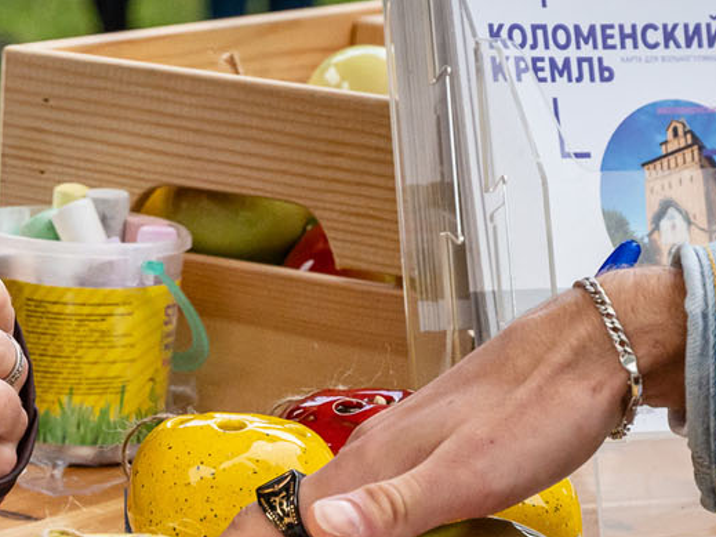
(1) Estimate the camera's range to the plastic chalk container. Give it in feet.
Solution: 4.2
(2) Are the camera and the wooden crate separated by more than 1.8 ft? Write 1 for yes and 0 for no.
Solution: 1
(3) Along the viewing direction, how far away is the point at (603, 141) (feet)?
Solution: 4.0
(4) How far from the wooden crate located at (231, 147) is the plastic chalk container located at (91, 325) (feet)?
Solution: 0.5
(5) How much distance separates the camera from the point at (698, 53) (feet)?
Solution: 4.1
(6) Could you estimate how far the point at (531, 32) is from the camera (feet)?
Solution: 4.0
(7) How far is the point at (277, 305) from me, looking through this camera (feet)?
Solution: 4.5
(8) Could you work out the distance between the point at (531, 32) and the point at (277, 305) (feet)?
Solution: 0.6
